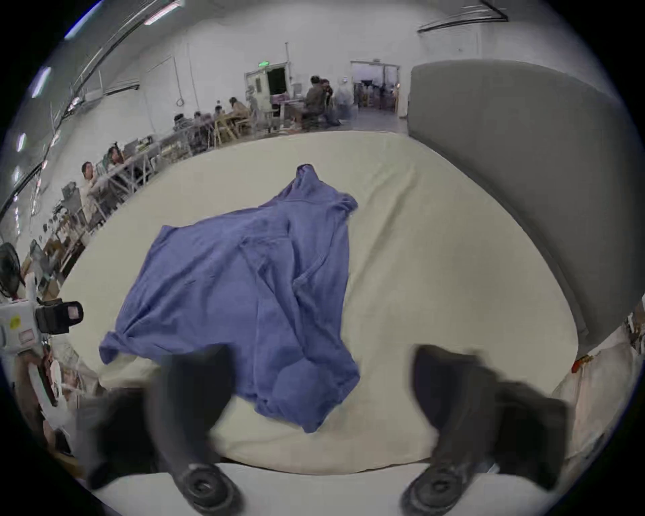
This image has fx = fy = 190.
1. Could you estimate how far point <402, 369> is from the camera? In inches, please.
Somewhere near 7.6in.
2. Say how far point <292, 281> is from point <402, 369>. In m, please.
~0.197m
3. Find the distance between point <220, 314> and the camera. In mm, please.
About 258mm.
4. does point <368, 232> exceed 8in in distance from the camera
Yep.
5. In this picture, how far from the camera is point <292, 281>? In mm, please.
Maybe 284mm.
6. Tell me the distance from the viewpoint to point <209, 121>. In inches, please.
I'd say 130.3in.
